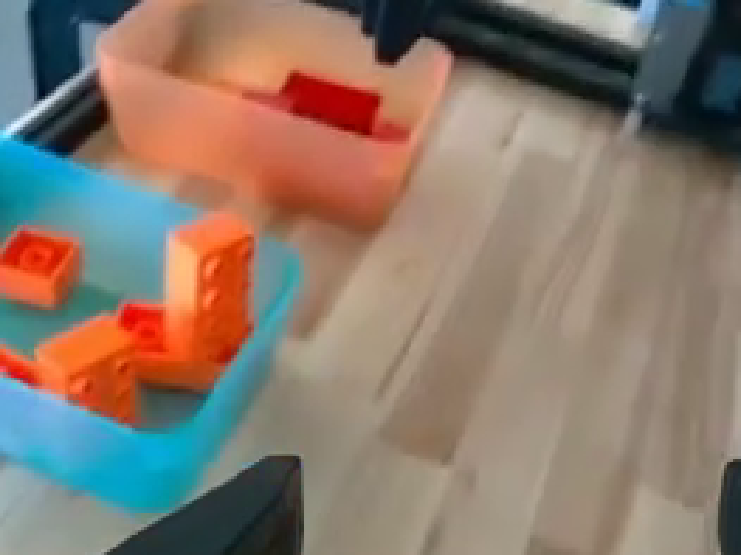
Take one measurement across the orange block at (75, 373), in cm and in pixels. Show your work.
Actual size ≈ 3.5 cm
Opposite edges: (38, 378), (133, 366)
Size in the image = sqrt((133 - 38)^2 + (378 - 366)^2) = 96 px
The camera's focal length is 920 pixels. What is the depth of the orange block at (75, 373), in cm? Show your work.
Depth = focal length * actual size / size in the image = 920 * 3.5 / 96 = 33.5 cm
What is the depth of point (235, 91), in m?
0.617
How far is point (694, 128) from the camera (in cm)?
68.6
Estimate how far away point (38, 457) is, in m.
0.377
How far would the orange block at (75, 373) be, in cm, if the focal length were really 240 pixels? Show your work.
Depth = focal length * actual size / size in the image = 240 * 3.5 / 96 = 8.8 cm
